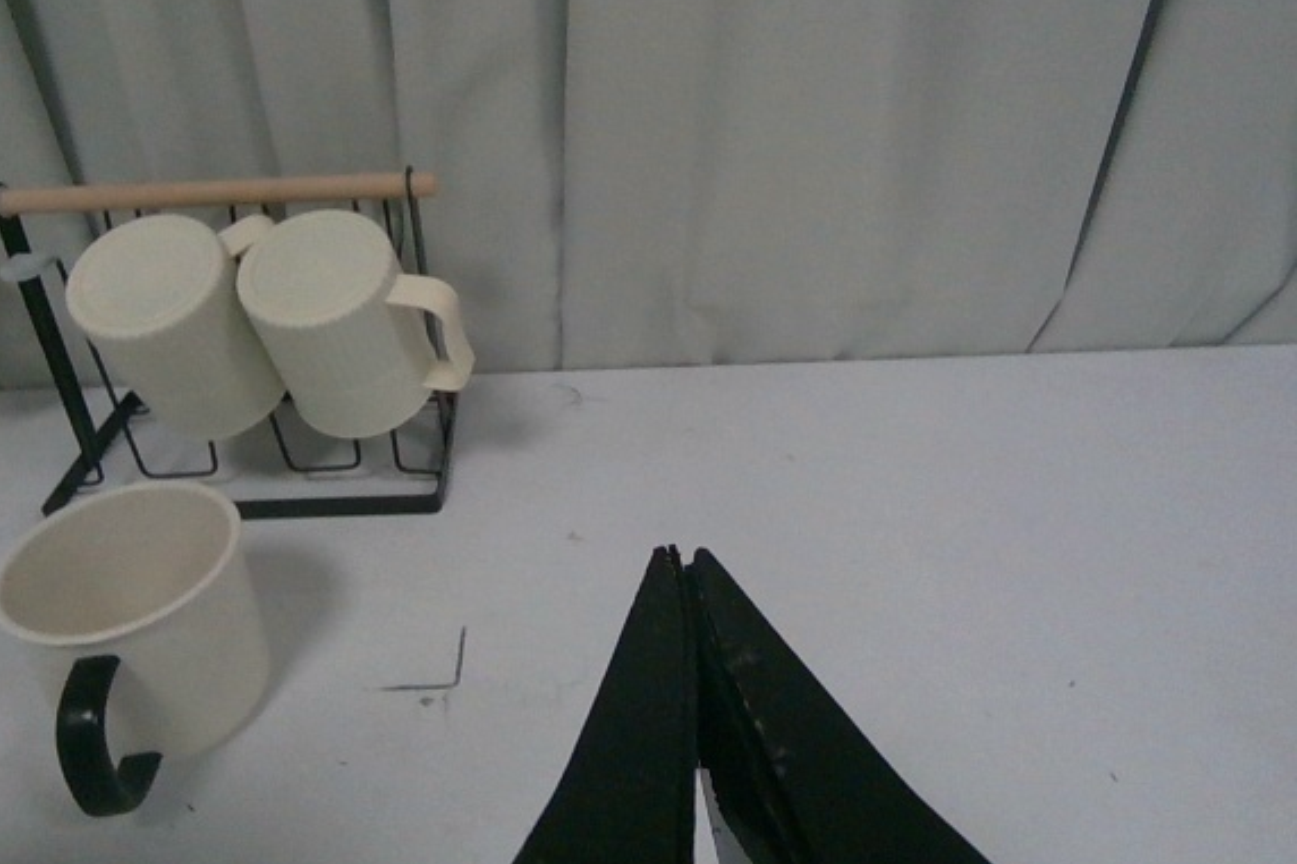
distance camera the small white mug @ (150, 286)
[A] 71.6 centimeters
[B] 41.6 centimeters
[B]
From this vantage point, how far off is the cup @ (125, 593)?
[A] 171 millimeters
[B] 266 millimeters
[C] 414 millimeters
[C]
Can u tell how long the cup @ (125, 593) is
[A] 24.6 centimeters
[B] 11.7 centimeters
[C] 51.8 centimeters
[B]
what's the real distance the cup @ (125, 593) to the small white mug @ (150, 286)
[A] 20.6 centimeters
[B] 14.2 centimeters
[B]
